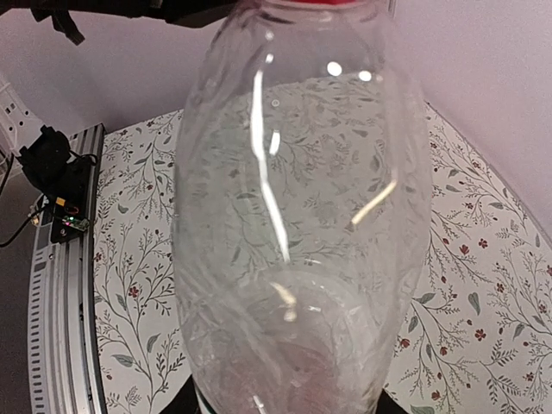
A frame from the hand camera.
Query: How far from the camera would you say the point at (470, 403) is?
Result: It's about 241 mm away.
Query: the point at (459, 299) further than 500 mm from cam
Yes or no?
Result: No
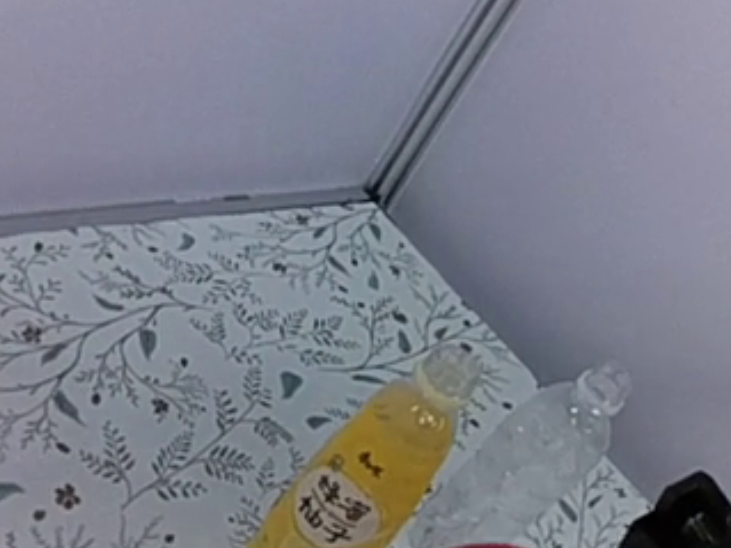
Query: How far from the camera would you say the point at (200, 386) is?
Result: It's about 575 mm away.
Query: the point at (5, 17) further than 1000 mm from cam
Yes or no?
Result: No
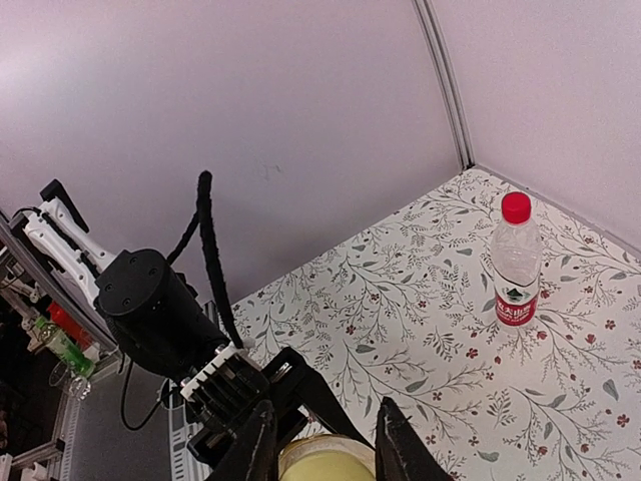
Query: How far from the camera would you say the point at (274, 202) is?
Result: It's about 732 mm away.
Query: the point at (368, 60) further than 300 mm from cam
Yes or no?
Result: Yes
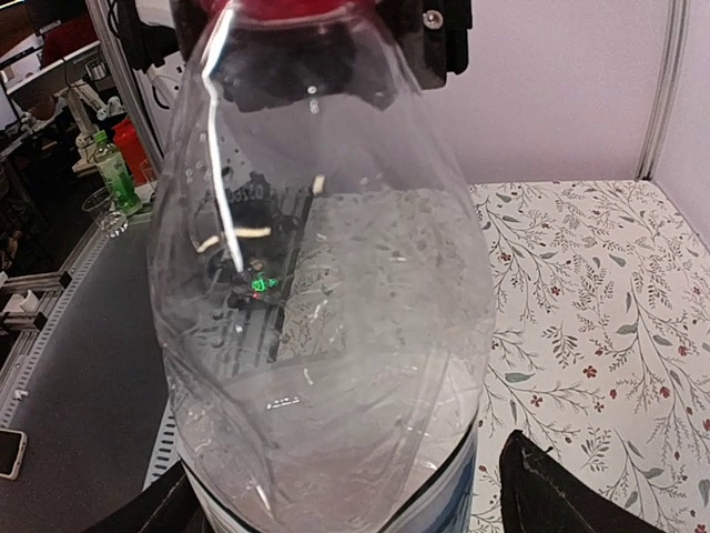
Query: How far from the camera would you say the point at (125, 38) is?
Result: It's about 338 mm away.
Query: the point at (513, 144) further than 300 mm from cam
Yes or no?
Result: Yes
